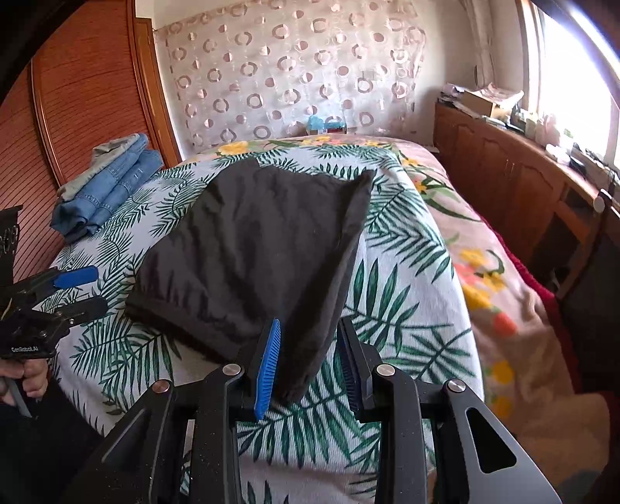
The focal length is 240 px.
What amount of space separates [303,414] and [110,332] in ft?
0.64

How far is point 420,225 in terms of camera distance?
0.804 feet

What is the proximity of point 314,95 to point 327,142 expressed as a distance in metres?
0.83

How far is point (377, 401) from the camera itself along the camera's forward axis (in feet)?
0.23

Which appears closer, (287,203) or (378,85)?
(287,203)

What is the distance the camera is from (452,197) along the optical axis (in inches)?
28.56

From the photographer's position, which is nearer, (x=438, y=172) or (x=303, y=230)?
(x=303, y=230)

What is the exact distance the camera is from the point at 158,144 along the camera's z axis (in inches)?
42.78

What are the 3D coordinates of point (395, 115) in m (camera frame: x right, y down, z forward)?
(0.724, -1.258, 1.634)

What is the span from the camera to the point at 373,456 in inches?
4.16

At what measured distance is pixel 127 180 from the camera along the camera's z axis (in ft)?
1.24

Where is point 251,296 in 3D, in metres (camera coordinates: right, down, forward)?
(-0.043, 0.021, 0.186)

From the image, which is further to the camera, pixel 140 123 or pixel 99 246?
pixel 140 123

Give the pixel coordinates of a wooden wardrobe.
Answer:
(78,101)

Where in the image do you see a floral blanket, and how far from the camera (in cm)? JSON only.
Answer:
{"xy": [492, 271], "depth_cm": 47.2}

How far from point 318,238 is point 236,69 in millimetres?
2105

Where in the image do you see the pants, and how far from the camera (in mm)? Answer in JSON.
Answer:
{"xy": [252, 248], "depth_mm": 218}

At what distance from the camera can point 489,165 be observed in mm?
1061

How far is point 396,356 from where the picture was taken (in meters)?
0.15

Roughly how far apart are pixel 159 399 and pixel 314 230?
20.3cm
